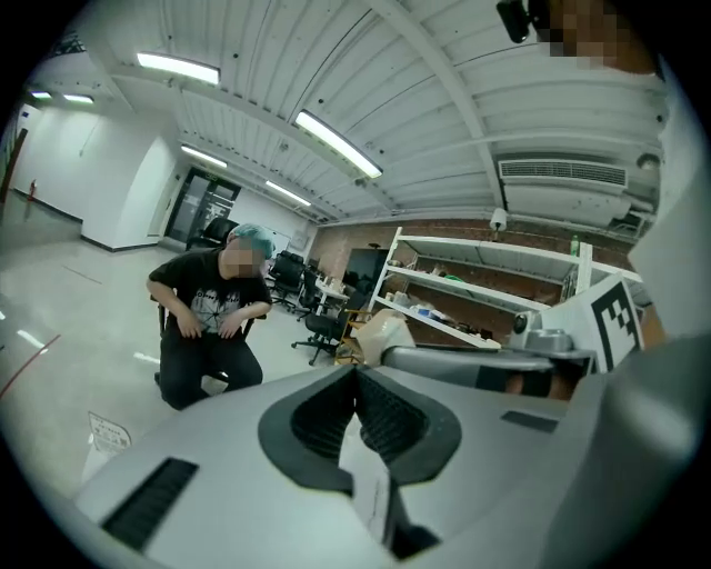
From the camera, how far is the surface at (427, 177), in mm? 2093 millimeters
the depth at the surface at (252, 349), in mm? 1639 millimeters
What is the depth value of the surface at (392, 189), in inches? 109.2 inches
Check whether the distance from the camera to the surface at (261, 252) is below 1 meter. Yes
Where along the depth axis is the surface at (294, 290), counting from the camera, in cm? 345.6 centimeters
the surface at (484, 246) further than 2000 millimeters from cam No
